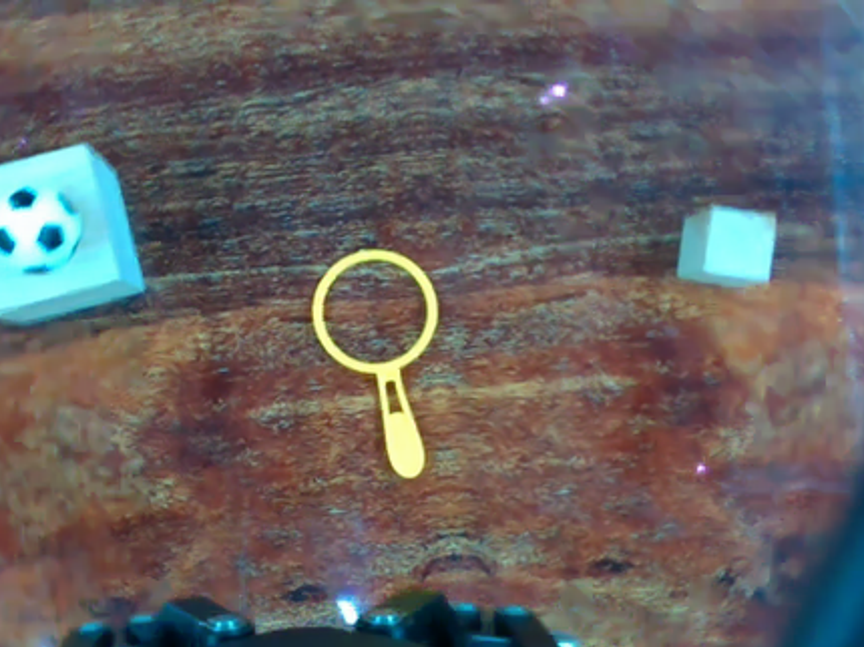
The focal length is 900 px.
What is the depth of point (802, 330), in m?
0.439
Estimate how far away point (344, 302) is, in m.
0.440
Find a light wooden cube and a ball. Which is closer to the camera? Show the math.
Light wooden cube: pixel (730, 234), depth ≈ 41.1 cm
Ball: pixel (33, 220), depth ≈ 36.0 cm
Depths: 36.0 < 41.1
Closer: ball
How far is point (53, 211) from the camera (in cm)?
37.7
